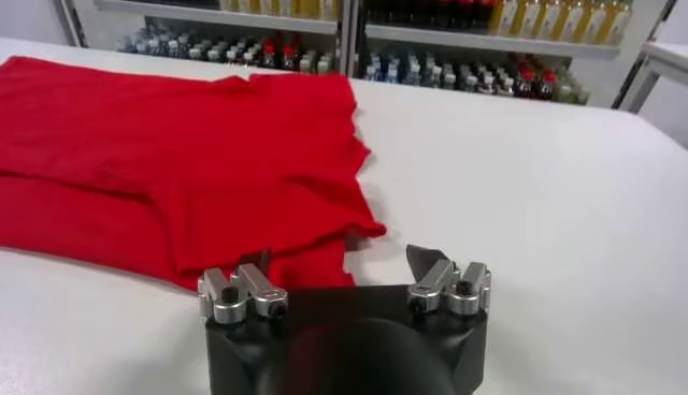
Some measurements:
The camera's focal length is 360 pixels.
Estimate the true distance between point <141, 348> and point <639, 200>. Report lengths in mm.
457 millimetres.
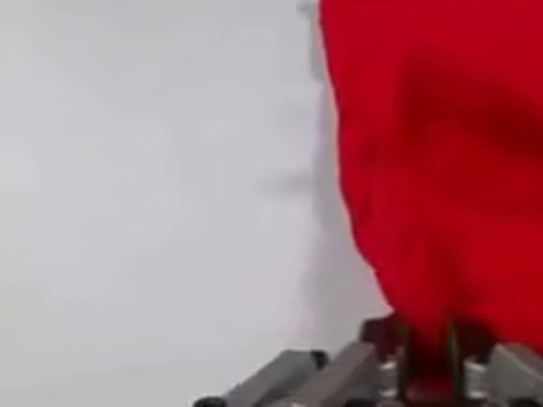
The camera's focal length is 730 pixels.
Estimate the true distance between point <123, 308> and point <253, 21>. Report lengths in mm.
240 millimetres.
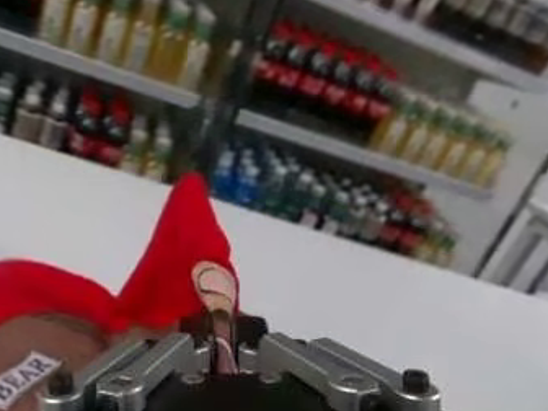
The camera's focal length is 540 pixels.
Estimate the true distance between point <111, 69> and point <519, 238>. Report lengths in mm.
1204 millimetres.
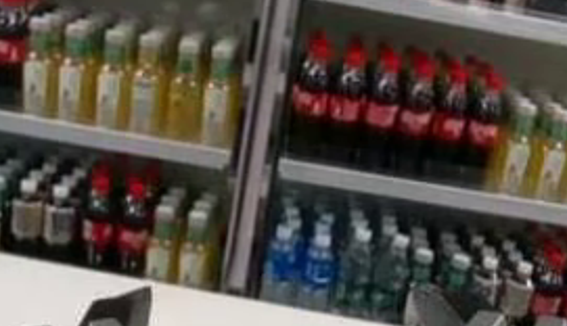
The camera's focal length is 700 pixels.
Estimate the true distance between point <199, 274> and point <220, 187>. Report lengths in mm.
243 millimetres.
